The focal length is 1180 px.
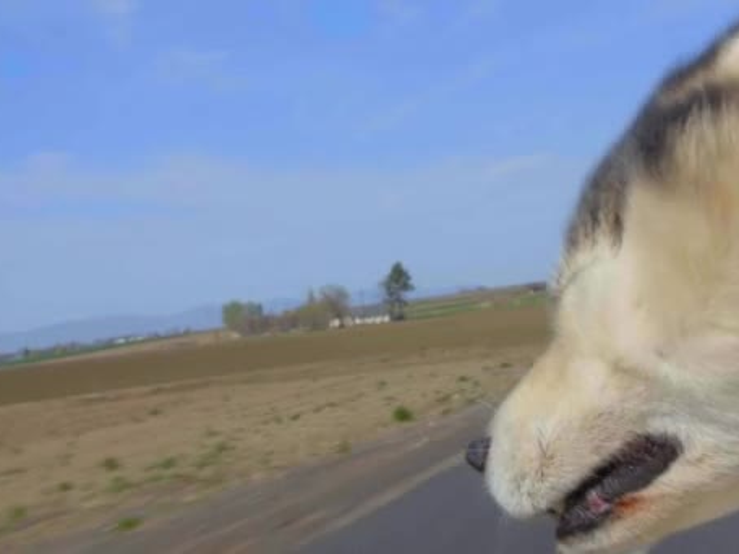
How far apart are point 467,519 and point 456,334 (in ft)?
190

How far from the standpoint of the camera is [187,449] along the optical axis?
21.7 m

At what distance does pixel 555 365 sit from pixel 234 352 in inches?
3034

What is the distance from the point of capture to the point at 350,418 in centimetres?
2296

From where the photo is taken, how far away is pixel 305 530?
30.6 ft

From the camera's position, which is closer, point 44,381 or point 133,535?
point 133,535

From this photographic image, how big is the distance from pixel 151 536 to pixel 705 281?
27.4ft

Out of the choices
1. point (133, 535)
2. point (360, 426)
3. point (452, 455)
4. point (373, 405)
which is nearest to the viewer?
point (133, 535)

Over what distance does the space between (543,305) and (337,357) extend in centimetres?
5789

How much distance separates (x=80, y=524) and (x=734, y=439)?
11.1 meters

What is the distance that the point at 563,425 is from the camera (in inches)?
129

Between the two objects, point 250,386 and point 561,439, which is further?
point 250,386

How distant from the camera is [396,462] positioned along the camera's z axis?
43.7ft

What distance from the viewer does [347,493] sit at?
36.9 ft

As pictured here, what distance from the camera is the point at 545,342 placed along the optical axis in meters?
3.74

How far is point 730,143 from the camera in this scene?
2.90m

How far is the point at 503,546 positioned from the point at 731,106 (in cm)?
471

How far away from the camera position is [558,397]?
10.9 ft

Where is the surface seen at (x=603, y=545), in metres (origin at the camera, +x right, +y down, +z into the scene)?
(0.65, 0.74, 3.25)

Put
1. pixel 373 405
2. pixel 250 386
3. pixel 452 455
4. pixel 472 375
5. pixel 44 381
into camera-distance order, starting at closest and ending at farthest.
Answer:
pixel 452 455 < pixel 373 405 < pixel 472 375 < pixel 250 386 < pixel 44 381

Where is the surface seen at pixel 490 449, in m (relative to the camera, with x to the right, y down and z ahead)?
(0.36, 0.51, 3.51)

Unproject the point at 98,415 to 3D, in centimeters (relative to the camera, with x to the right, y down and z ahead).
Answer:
(-880, 449, 3825)

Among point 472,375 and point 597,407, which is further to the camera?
point 472,375
